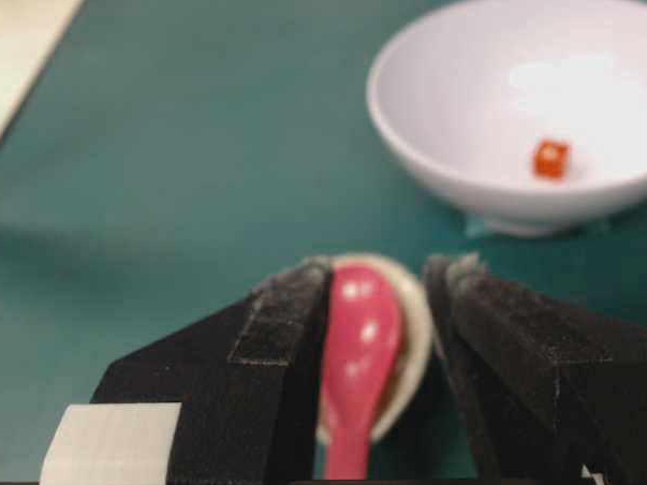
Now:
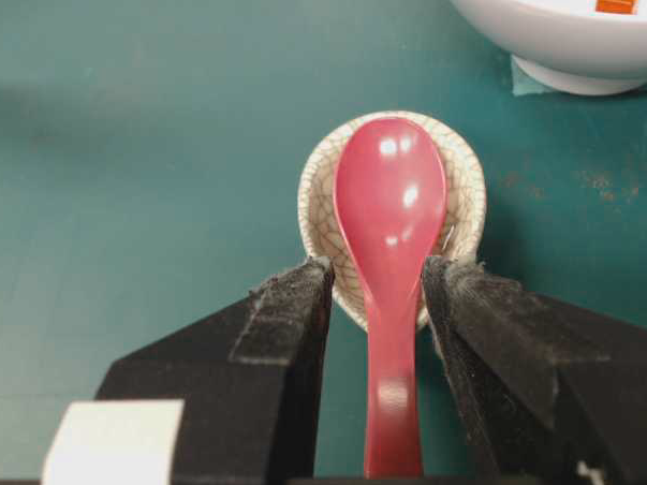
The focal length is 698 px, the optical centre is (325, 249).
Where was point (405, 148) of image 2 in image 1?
[364, 291]
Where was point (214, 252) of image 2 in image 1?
hidden
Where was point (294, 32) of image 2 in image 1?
[285, 182]
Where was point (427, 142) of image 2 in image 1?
[384, 284]
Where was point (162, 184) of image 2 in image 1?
[169, 315]
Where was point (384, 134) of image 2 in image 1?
[348, 279]
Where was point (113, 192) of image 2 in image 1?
[127, 323]
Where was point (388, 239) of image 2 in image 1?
[350, 368]
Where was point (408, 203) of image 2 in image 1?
[366, 338]
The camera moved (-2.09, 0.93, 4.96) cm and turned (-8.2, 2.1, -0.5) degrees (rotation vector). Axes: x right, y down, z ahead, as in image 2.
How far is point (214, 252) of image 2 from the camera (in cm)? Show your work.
Same point in image 1: hidden, so can't triangulate
Estimated depth ≈ 25.6 cm
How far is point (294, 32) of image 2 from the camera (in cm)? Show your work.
Same point in image 1: (285, 182)
Lens distortion: small
Corrected for the turn = (285, 182) rotated by (8.2, -2.1, 0.5) degrees = (259, 78)
Parallax in y = 78 − 32 = 46 px
Pixels from centre = 78 − 249 = -171 px
Depth = (focal length × move down − pixels from centre × move ahead) / parallax = (698 × 0.93 − (-171) × 4.96) / 46 = (649.14 − (-848.16)) / 46 = 1497.3 / 46 = 32.5 cm
